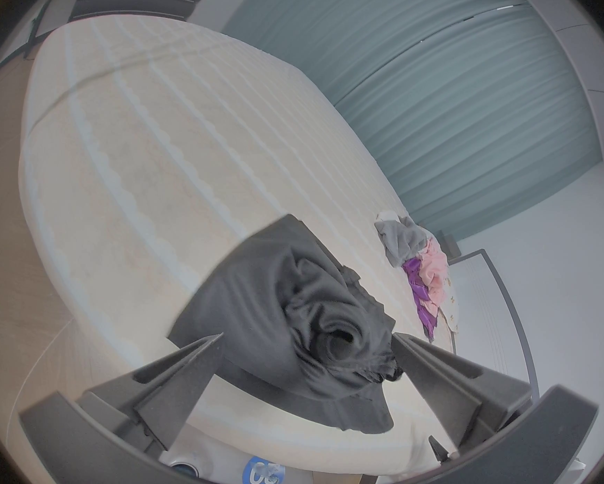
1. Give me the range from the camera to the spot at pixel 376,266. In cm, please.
Maybe 38.7 cm.
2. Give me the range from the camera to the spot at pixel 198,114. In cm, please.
Maybe 21.1 cm.
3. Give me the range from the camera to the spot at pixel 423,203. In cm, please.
Maybe 143.5 cm.
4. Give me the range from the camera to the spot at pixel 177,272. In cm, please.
Maybe 12.9 cm.
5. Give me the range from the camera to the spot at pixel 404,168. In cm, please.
Maybe 135.1 cm.
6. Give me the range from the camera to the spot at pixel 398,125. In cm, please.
Maybe 119.2 cm.
